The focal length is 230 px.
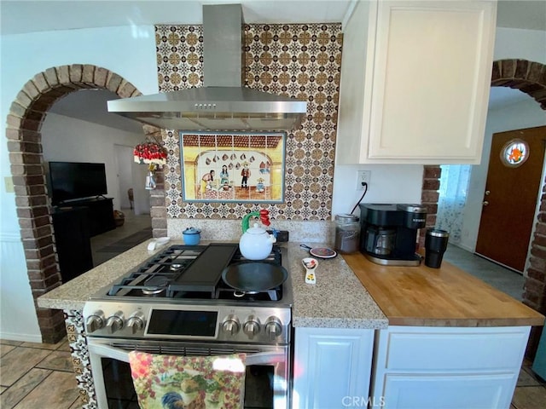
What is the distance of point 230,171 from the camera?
1571mm

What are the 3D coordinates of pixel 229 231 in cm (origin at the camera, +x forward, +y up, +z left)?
(162, -19, 32)

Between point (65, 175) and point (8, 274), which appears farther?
point (65, 175)

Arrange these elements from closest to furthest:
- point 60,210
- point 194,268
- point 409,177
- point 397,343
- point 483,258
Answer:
point 397,343 → point 194,268 → point 409,177 → point 60,210 → point 483,258

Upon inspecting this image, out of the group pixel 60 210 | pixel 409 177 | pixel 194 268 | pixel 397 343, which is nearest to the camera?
pixel 397 343

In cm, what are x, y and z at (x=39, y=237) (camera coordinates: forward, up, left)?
(173, -25, 179)

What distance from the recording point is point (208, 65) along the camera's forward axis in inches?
48.3

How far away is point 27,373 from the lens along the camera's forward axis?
5.35 ft

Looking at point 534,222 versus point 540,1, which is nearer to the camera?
point 540,1

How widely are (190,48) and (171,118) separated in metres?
0.59

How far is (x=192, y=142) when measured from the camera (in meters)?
1.55

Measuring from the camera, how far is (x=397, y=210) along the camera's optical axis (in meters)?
1.28

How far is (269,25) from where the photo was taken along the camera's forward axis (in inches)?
56.4

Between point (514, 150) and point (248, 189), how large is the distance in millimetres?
4003

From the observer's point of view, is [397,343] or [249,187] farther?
[249,187]

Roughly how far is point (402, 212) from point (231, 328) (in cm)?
105

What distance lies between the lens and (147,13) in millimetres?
1313

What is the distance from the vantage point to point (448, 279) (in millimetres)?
1150

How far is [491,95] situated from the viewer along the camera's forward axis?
290cm

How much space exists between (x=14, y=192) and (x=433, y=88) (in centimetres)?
280

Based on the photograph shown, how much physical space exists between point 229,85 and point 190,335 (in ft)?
3.97

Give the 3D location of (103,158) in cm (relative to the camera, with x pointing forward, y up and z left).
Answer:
(525, 106, 395)

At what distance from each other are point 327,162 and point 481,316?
1.08 m
